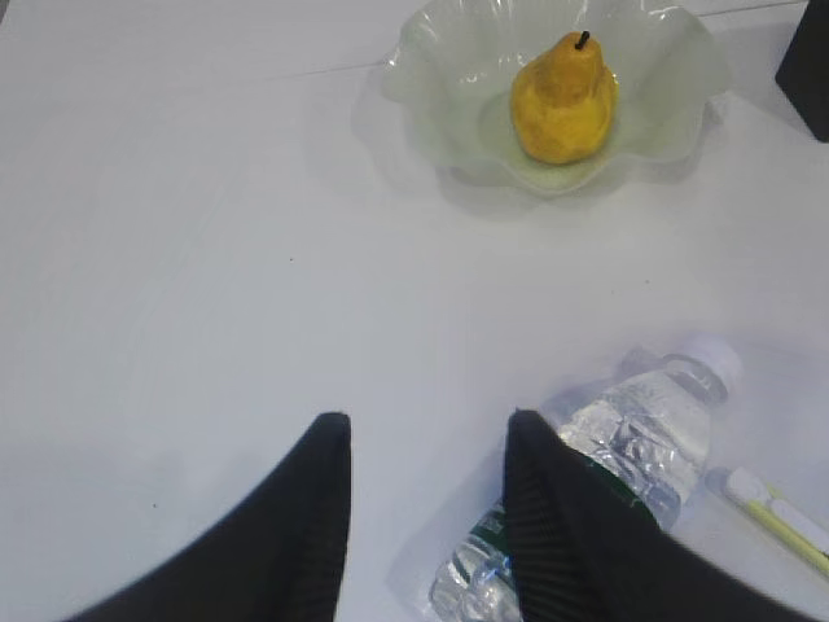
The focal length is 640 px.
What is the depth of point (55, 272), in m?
0.415
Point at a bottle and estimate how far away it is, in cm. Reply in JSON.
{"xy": [645, 426], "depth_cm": 27.8}
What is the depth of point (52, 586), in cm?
30.5
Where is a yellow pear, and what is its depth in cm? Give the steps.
Position in the image: (562, 100)
Opposite edges: (542, 54), (587, 154)
Span in pixels = √((587 - 542)² + (154 - 54)²) = 110 px
Real span ≈ 6.9 cm
Distance = focal length × real span / span in pixels = 640 × 6.9 / 110 = 40.1 cm
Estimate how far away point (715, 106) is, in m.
0.458
